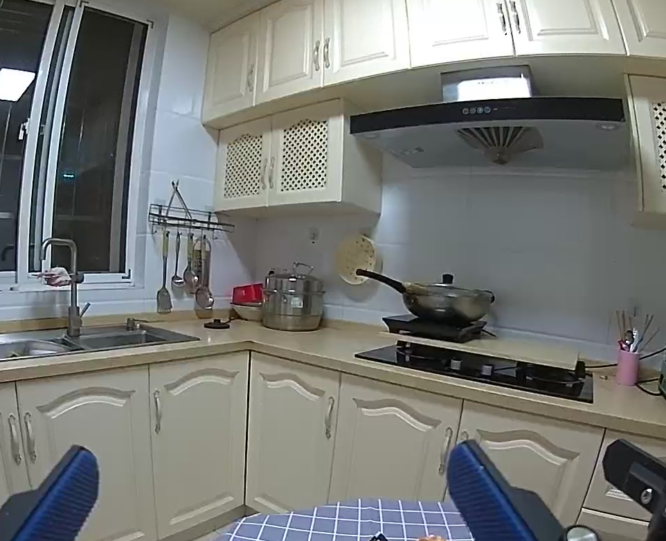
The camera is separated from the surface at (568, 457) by 89 centimeters.
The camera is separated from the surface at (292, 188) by 180 centimeters.
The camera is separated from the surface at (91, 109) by 160 centimeters.
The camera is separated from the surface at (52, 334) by 129 centimeters.
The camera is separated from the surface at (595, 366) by 130 centimeters.
